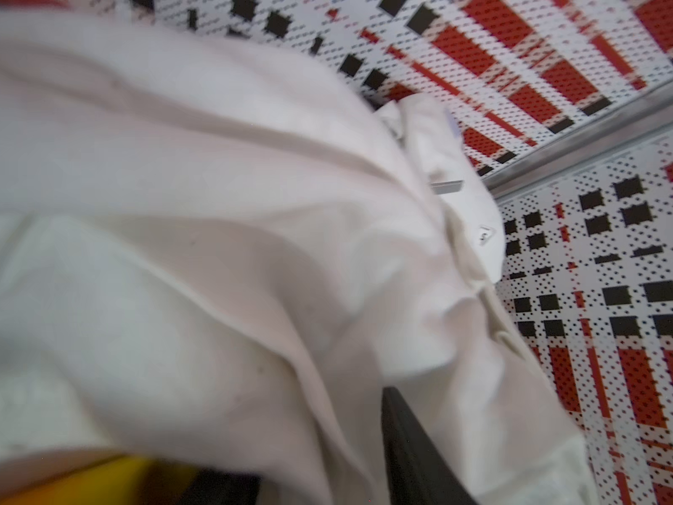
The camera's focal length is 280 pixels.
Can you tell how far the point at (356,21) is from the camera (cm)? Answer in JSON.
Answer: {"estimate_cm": 24.7}
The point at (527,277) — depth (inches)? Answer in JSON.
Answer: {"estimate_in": 16.1}
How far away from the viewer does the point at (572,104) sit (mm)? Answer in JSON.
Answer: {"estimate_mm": 317}
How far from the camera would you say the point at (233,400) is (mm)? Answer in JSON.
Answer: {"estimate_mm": 85}
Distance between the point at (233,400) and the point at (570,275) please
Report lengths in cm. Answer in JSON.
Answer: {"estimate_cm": 42.9}
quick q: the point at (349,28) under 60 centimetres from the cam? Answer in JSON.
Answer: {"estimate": true}
